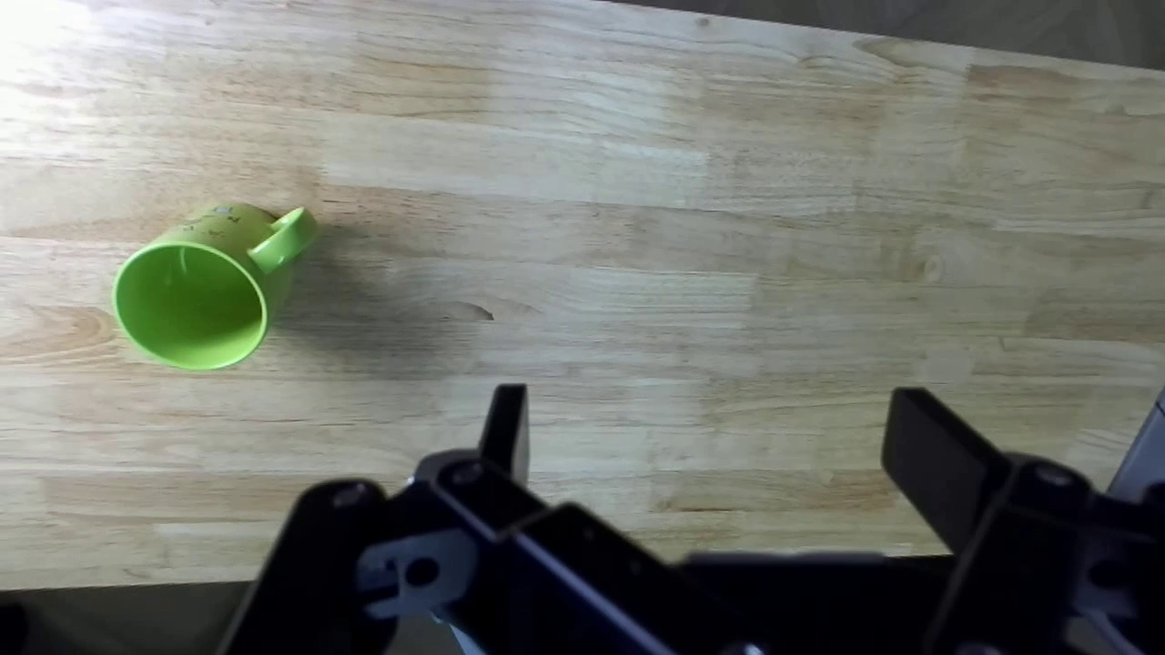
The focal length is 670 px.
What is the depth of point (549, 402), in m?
0.58
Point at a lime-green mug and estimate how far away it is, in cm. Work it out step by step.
Pixel: (209, 282)
Edge pixels: (160, 361), (245, 204)
Size in the image = √((245 − 160)² + (361 − 204)²) = 179 px
Actual size ≈ 11.9 cm
Depth = focal length × actual size ÷ size in the image = 670 × 11.9 ÷ 179 = 44.5 cm
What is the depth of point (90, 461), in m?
0.54
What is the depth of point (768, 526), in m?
0.69
